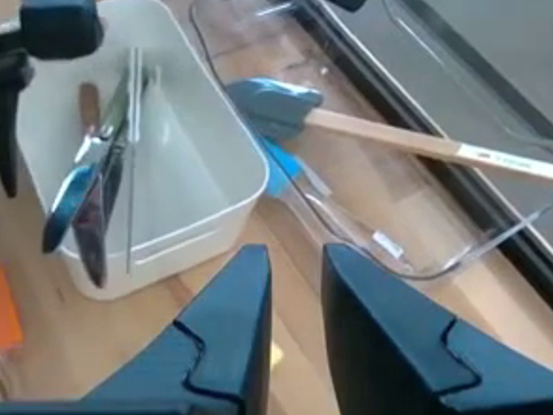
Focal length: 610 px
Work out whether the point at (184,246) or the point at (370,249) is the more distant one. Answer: The point at (370,249) is deeper.
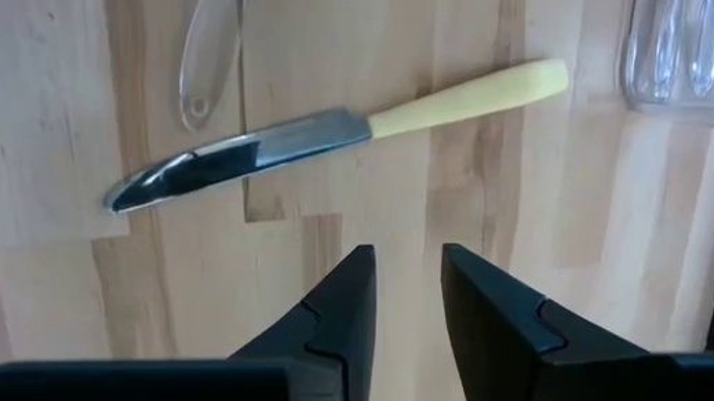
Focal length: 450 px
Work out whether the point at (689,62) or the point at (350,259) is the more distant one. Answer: The point at (689,62) is deeper.
